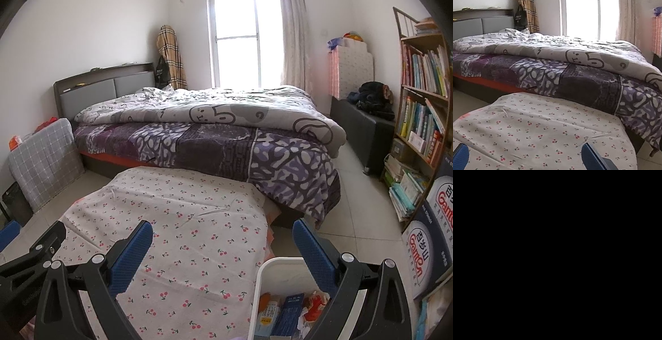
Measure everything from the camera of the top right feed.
Query: Is the camera more than 20 centimetres away from point (535, 136)? (yes/no)
Result: yes
Query: How far is point (579, 36) from where the picture was taken in cm?
Result: Point (579, 36) sits about 265.8 centimetres away.
Query: What is the direct line distance between the purple cover at pixel (560, 69) and the cherry-print cloth at pixel (526, 139) in cm?
Result: 39.1 centimetres or so.
Query: Is the purple cover at pixel (560, 69) more distant from the camera than 45 centimetres? (yes/no)
Result: yes
